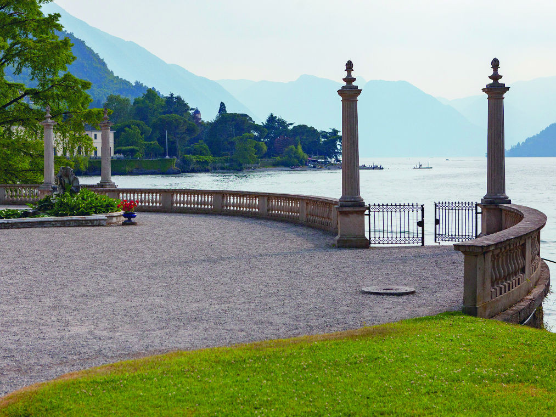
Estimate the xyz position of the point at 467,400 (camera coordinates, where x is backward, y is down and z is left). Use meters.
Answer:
(-5.60, 1.59, -1.57)

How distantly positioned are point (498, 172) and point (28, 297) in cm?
1185

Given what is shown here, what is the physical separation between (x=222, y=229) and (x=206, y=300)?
35.5 feet

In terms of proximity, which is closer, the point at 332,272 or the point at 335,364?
the point at 335,364

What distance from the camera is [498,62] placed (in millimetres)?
16905

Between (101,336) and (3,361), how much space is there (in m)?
1.32

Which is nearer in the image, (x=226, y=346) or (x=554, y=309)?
(x=226, y=346)

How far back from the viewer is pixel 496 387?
19.6 ft

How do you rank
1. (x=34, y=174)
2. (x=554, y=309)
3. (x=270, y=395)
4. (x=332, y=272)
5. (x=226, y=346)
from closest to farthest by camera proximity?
1. (x=270, y=395)
2. (x=226, y=346)
3. (x=332, y=272)
4. (x=554, y=309)
5. (x=34, y=174)

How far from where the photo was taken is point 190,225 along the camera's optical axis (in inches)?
873

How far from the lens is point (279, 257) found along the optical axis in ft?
48.2

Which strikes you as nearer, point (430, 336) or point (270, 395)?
point (270, 395)

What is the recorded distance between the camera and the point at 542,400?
5.66m

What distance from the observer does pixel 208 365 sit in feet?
21.1

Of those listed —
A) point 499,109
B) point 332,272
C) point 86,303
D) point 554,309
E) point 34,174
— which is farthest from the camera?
point 34,174

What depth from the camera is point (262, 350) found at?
694 centimetres

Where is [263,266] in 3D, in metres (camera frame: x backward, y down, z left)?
(-13.38, 1.16, 0.30)

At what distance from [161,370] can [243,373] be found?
0.78 m

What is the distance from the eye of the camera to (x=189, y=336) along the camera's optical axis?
786 centimetres

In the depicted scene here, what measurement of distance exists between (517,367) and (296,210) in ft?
52.7

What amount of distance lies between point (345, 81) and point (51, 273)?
8552mm

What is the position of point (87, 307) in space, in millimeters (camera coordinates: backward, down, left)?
(-9520, 1422, 2732)

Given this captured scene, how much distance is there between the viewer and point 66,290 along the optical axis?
1085cm
